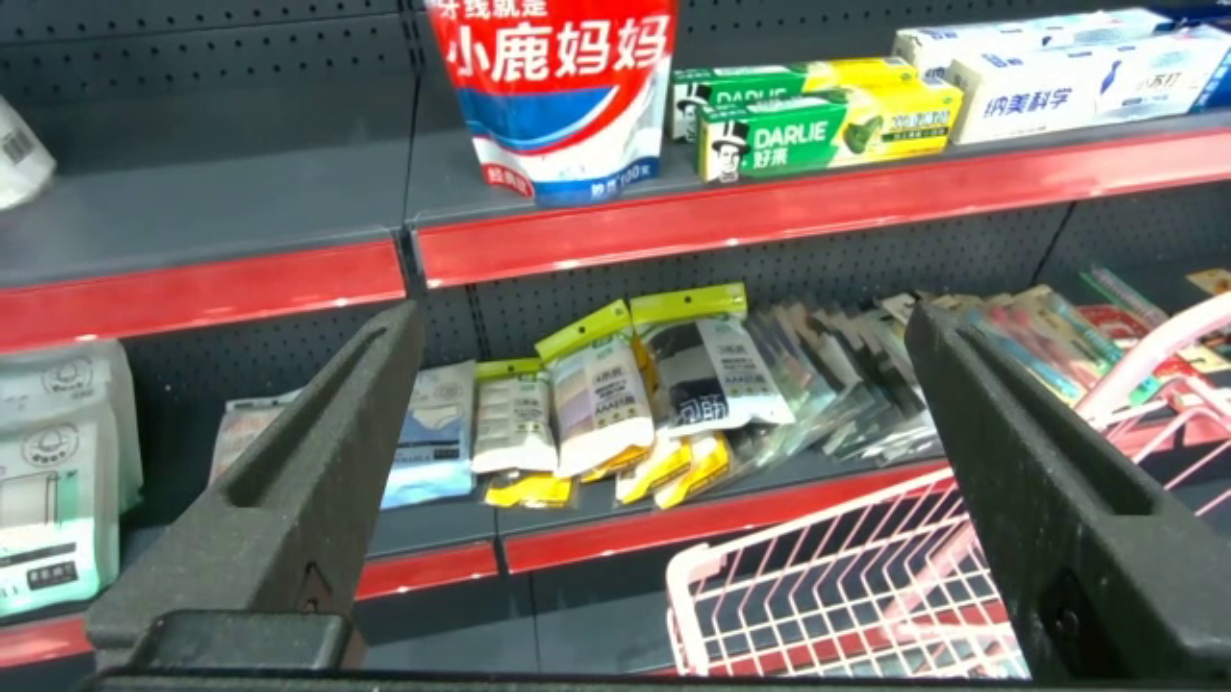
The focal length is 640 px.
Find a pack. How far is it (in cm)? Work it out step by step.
Position in the image: (601, 404)
Endpoints: (553, 397), (639, 378)
Apparent span = √((639 - 553)² + (397 - 378)²) = 88 px
Physical span ≈ 11.7 cm
Depth = focal length · physical span / apparent span = 640 · 11.7 / 88 = 85.1 cm
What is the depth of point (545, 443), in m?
0.770
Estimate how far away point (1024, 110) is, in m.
0.482
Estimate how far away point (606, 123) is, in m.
0.399
